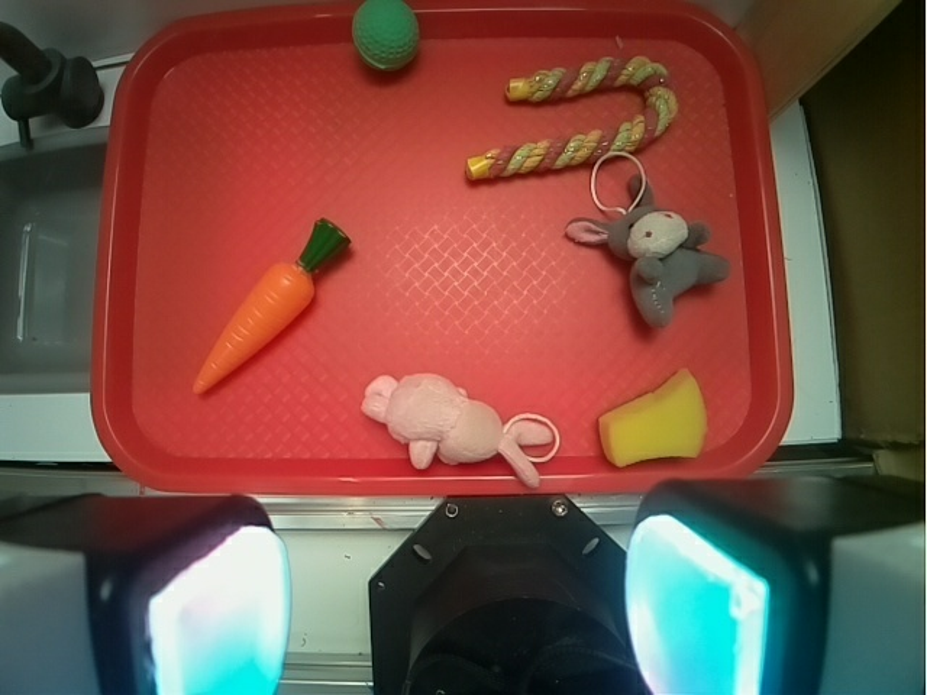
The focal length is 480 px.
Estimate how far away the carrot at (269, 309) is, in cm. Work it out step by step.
True size ≈ 14.0 cm
Edge pixels: (196, 393), (340, 228)
Size in the image = √((340 - 196)² + (393 - 228)²) = 219 px
Distance = focal length × true size / size in the image = 480 × 14.0 / 219 = 30.7 cm
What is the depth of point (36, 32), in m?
0.311
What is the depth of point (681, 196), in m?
0.310
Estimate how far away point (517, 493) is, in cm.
28.2
